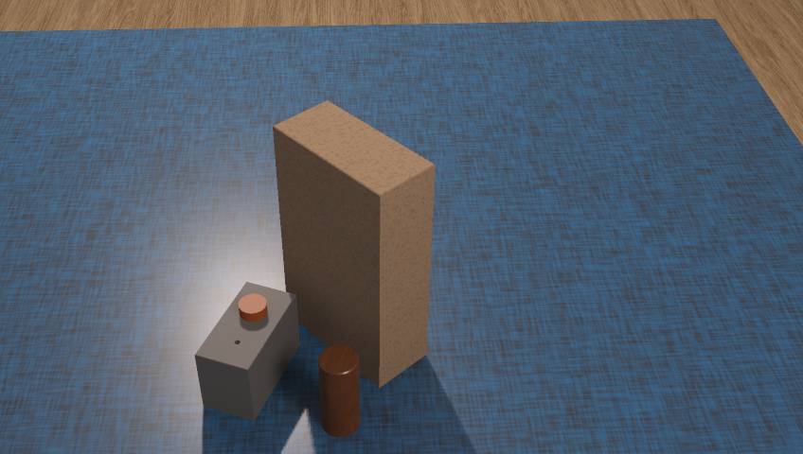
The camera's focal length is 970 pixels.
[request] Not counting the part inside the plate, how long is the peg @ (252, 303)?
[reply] 0.010 meters.
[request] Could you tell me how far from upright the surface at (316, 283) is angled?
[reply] 0°.
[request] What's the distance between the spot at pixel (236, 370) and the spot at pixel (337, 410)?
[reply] 0.089 meters.
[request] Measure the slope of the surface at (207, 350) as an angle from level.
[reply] 0°.
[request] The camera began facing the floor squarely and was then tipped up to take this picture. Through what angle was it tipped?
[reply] 51°.
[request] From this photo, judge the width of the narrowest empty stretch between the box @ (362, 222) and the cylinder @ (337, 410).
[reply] 0.034 meters.
